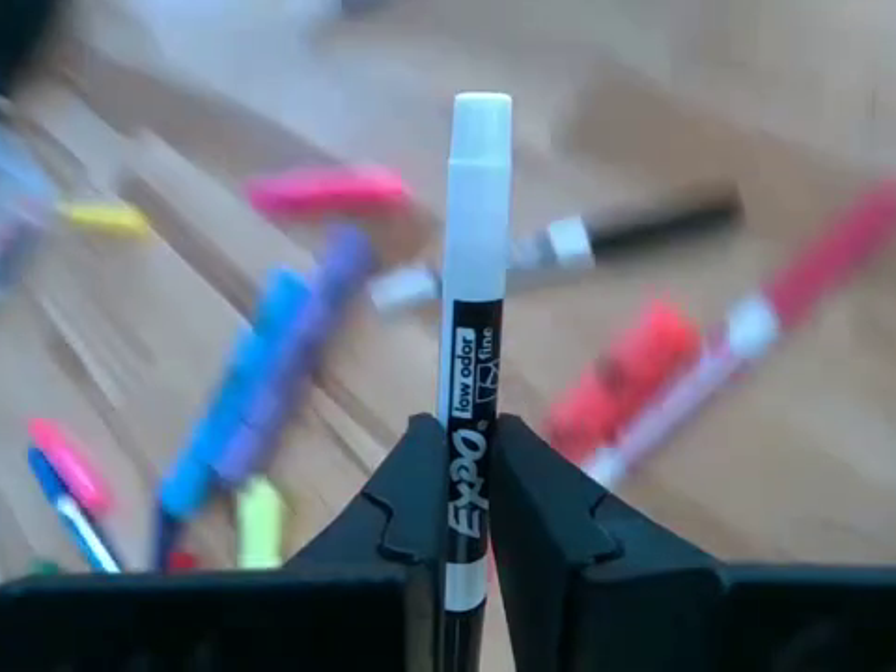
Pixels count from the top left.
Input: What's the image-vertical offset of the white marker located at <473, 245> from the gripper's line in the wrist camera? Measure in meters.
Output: Should be 0.037 m up.
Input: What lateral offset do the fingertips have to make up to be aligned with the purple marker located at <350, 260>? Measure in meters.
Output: 0.037 m left, roughly.
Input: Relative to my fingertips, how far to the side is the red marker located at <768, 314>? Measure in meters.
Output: 0.094 m right, more or less.
